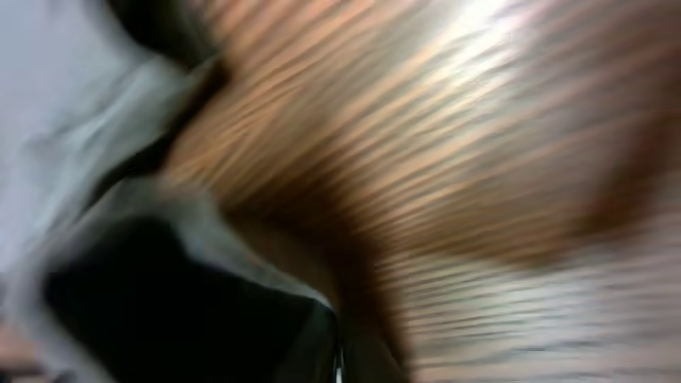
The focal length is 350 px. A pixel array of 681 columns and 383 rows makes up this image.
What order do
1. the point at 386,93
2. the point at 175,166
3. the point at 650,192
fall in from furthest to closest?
the point at 175,166, the point at 386,93, the point at 650,192

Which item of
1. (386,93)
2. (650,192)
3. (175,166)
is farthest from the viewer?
(175,166)

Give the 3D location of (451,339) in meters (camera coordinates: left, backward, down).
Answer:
(-0.036, -0.108, 0.047)

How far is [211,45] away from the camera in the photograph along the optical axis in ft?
0.375

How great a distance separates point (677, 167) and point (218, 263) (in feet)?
0.440

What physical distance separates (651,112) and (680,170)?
0.50 inches

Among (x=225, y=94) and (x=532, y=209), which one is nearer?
(x=532, y=209)

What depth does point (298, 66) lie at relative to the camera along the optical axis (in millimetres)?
101

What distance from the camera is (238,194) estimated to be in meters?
0.135

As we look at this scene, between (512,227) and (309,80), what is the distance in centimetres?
6.8

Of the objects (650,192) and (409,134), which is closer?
(650,192)

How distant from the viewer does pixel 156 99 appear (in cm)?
10.1

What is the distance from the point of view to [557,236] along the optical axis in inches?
3.20

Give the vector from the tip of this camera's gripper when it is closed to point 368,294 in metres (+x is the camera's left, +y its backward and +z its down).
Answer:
(-0.011, -0.024, 0.001)

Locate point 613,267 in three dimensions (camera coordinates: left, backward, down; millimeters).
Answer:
(-63, -77, 18)

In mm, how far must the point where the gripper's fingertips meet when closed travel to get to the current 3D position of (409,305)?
29

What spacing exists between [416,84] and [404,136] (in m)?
0.014

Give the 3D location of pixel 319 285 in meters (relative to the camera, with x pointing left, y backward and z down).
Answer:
(0.006, -0.124, 0.034)

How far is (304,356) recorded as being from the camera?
0.201 feet

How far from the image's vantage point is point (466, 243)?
94 millimetres

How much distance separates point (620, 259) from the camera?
0.250ft

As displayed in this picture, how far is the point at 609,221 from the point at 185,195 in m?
0.143

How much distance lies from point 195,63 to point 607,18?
0.112 meters

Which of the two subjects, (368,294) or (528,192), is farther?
(368,294)

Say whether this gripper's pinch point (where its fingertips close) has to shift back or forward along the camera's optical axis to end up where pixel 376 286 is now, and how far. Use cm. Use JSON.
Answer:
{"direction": "forward", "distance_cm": 2.1}

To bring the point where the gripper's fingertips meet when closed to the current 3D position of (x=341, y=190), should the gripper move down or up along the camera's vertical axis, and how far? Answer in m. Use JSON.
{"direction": "up", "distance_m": 0.035}

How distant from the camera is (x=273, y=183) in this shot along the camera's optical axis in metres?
0.123
